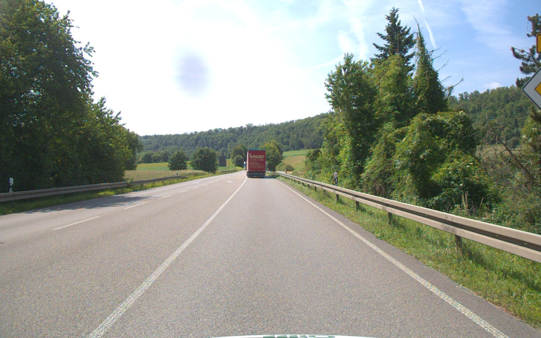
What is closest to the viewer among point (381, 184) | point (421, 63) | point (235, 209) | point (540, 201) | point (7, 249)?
point (7, 249)

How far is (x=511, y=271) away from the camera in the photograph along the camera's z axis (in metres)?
6.31

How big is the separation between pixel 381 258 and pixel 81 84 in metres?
23.2

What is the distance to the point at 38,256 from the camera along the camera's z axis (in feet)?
25.8

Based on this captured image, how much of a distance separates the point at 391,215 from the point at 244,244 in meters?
4.02

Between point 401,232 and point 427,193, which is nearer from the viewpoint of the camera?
point 401,232

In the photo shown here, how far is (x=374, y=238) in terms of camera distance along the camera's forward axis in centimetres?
996

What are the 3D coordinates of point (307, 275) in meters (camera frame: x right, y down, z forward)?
(0.46, 1.48, 6.48)

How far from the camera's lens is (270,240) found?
9588 millimetres

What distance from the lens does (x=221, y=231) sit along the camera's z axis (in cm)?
1099

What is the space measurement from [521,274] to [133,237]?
297 inches

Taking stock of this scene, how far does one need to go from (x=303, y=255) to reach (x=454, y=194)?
1570cm

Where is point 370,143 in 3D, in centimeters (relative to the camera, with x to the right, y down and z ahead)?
(628, -143, 2970)

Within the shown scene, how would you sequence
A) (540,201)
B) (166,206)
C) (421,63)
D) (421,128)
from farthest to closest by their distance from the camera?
(421,63), (421,128), (166,206), (540,201)

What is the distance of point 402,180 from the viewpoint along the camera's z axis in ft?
80.8

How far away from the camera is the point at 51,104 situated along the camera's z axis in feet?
80.1

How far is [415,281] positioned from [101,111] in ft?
112

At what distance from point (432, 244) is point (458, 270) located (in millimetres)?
1363

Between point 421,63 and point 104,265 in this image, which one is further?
point 421,63

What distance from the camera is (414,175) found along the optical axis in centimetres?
2216

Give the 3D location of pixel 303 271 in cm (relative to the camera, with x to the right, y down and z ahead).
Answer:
(42, 148, 673)

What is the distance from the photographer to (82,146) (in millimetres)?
32932
